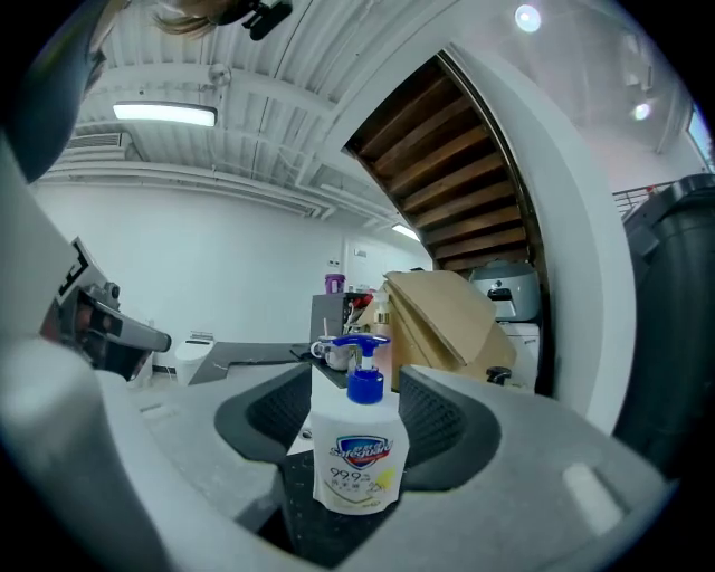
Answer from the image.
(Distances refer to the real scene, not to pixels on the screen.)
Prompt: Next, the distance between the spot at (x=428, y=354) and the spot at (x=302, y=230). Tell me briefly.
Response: Roughly 263 centimetres in a straight line.

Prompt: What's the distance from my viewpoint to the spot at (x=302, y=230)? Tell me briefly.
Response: Approximately 255 centimetres.

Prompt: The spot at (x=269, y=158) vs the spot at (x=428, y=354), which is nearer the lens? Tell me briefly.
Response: The spot at (x=428, y=354) is nearer.

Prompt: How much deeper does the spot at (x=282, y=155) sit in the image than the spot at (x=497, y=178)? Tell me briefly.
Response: Looks like 56 centimetres.

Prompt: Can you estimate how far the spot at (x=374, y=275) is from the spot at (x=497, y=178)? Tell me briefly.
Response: Somewhere around 242 centimetres.

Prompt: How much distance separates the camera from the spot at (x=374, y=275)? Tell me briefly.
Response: 320 centimetres or so.

